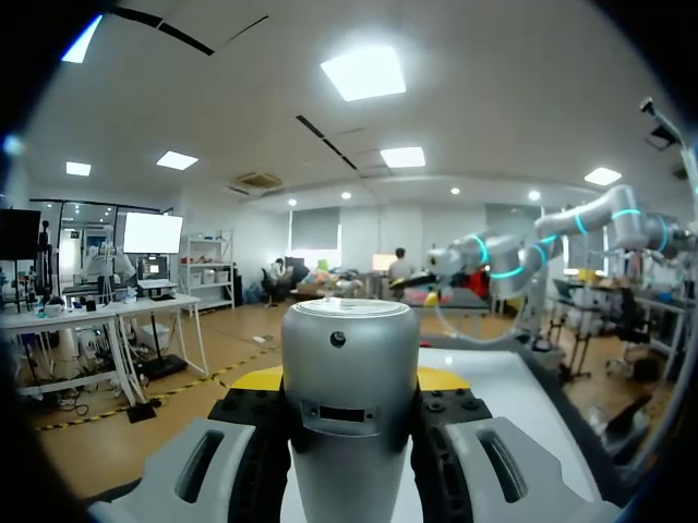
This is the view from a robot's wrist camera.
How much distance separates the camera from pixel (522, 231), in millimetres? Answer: Pixel (522, 231) sits about 4227 millimetres away.
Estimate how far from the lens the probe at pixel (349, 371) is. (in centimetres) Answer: Maybe 7 centimetres.
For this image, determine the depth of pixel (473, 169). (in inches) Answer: 127 inches, roughly.
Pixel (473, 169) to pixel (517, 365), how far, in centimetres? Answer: Straight line: 366 centimetres.
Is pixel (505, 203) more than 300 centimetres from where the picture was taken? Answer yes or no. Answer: Yes.
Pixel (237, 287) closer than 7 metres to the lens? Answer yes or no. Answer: Yes.
